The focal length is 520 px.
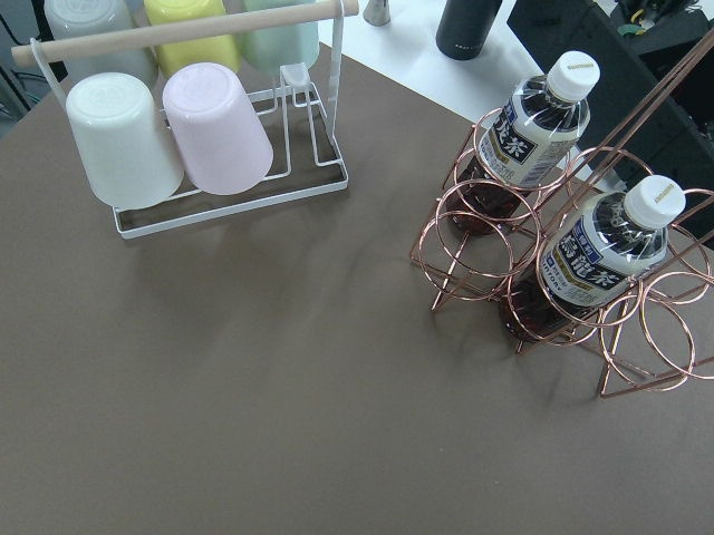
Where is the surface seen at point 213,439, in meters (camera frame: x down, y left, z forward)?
(0.142, 0.121, 0.435)

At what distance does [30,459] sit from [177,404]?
11.9 centimetres

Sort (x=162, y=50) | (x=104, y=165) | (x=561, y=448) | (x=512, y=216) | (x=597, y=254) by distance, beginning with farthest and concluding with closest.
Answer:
(x=512, y=216), (x=561, y=448), (x=162, y=50), (x=104, y=165), (x=597, y=254)

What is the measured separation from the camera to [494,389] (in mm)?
479

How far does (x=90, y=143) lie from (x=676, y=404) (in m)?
0.553

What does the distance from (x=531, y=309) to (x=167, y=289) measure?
0.325 meters

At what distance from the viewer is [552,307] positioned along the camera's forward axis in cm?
41.6

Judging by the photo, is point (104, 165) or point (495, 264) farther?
point (495, 264)

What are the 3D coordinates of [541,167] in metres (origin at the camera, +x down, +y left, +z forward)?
(-0.081, -0.144, 0.407)

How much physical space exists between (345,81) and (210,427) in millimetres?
394

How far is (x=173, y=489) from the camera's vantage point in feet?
1.370

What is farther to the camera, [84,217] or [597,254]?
[84,217]

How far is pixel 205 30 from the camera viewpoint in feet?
1.240

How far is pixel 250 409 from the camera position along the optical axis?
44.7cm

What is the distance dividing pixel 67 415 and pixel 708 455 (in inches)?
22.52

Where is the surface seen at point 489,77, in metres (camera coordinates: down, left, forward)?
(-0.273, -0.186, 0.733)

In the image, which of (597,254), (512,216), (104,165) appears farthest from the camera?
(512,216)

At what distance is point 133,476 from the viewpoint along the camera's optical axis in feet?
1.370

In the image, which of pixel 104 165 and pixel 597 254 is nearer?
pixel 597 254

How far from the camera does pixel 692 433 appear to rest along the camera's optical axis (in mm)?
486

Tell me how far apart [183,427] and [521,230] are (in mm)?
377

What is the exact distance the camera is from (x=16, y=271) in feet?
1.531

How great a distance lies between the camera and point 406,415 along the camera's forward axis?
1.512 feet
